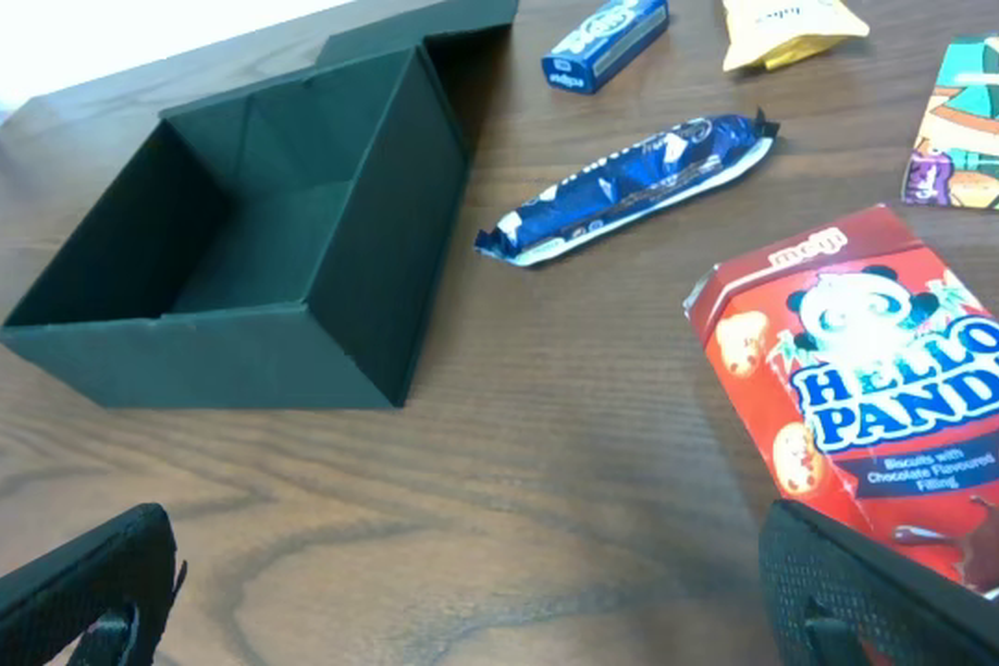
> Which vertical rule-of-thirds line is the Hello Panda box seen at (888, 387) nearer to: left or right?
right
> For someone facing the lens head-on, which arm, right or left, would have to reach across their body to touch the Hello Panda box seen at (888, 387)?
right
